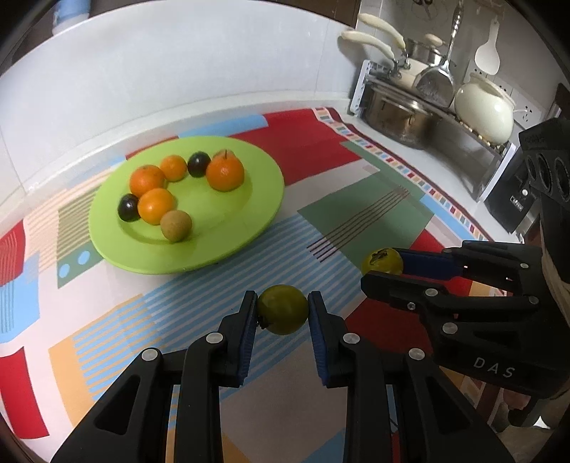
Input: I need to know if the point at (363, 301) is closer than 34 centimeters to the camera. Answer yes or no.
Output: yes
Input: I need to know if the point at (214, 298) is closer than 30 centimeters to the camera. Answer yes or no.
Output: yes
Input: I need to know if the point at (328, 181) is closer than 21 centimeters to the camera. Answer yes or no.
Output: no
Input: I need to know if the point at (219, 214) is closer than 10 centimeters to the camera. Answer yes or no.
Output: no
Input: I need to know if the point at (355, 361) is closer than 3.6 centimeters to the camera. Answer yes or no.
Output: no
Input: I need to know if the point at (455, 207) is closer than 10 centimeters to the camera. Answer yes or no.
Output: no
